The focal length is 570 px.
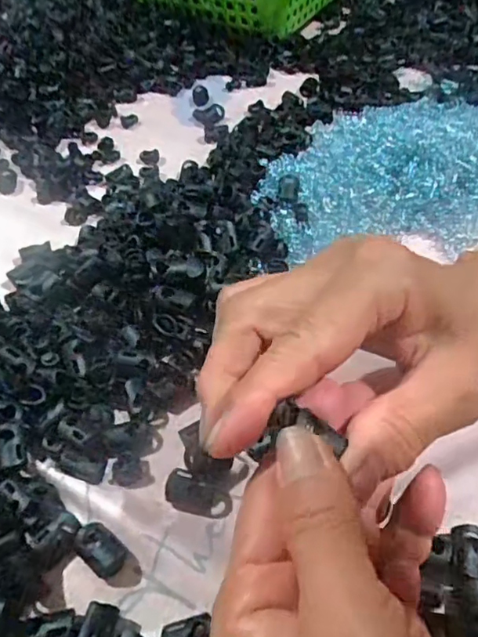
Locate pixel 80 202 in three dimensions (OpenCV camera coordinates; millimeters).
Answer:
(-110, -81, 393)

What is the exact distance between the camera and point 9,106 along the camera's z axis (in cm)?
47.8

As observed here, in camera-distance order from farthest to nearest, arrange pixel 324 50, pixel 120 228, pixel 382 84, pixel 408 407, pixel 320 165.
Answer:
pixel 324 50 > pixel 382 84 > pixel 320 165 > pixel 120 228 > pixel 408 407

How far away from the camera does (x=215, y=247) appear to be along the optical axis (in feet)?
1.05

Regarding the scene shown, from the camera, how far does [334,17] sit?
1.913ft

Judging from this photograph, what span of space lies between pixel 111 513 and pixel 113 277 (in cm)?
12.5

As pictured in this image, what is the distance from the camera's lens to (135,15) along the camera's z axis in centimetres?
54.5

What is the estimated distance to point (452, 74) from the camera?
0.47m

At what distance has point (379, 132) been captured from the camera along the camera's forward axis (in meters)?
0.40

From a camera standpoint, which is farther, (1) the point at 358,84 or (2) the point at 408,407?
(1) the point at 358,84

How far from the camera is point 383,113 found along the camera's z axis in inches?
16.66

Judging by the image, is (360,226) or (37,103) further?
(37,103)

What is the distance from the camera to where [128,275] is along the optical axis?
1.018ft

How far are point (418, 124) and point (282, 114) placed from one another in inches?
4.21

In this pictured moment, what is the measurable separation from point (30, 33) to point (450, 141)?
15.32 inches

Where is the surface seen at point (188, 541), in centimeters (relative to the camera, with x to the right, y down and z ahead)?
(-2.0, 8.9, 23.8)

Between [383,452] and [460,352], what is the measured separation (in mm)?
50

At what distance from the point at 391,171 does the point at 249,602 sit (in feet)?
0.94

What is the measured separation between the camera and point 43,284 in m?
0.32

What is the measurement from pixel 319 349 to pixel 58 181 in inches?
11.50

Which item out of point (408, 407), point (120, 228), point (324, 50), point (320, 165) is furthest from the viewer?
point (324, 50)

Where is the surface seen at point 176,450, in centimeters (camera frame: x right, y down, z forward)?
(-2.8, 6.0, 26.4)

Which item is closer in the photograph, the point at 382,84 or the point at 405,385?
the point at 405,385
